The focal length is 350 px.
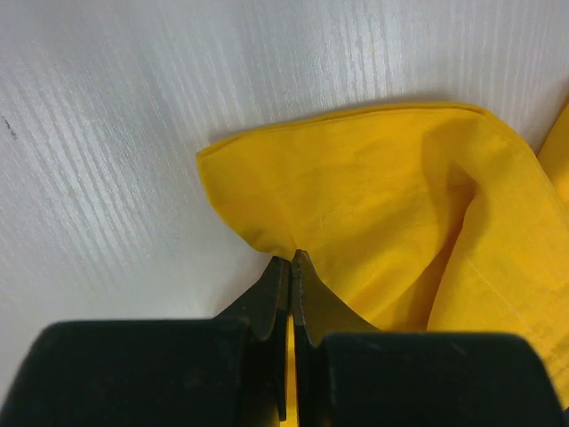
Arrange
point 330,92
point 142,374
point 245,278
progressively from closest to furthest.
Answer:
point 142,374, point 330,92, point 245,278

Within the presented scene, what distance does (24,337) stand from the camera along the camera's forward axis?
0.15 m

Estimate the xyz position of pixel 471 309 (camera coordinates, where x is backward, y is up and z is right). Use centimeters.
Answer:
(-16.4, -4.5, 8.7)

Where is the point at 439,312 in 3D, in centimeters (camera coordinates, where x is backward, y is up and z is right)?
(-16.7, -4.8, 7.3)

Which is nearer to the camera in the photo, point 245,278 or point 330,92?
point 330,92

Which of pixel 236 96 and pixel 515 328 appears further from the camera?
pixel 515 328

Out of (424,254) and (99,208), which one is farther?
(424,254)

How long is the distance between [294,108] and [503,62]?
85 mm

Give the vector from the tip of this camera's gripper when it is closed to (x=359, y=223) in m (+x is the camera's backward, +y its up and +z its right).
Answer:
(-0.003, 0.015, 0.030)

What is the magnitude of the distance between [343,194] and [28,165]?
4.58 inches

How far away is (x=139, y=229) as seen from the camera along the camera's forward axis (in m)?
0.14

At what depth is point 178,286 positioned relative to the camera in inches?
6.08

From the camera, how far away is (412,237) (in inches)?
6.17

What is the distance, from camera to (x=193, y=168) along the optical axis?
131mm

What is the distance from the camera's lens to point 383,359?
3.2 centimetres

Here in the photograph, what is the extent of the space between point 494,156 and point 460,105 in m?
0.03

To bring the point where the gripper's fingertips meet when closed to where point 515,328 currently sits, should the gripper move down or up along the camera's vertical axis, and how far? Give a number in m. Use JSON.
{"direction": "down", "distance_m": 0.040}

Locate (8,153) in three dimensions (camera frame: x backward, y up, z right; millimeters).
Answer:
(-116, 20, -95)

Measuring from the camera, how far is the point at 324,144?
5.26 inches

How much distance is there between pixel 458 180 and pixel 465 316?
0.07 metres

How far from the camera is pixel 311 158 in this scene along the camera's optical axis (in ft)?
0.45

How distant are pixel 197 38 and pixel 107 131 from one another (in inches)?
1.74

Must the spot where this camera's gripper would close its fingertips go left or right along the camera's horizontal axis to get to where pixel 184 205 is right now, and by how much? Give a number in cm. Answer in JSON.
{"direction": "left", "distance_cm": 4.2}

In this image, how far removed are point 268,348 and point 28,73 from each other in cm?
11.7

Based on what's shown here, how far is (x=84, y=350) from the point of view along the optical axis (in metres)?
0.03

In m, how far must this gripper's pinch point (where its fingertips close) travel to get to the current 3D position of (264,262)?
0.01

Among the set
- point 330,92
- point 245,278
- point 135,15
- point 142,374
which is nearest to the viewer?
point 142,374
